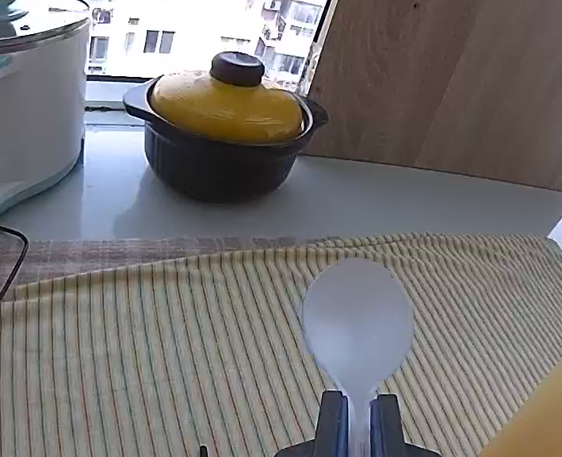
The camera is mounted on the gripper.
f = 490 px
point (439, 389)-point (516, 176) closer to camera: Point (439, 389)
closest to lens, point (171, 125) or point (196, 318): Point (196, 318)
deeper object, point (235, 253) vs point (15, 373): Point (235, 253)
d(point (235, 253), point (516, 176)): 51.2 cm
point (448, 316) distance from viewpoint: 40.5 cm
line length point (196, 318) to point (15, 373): 13.3 cm
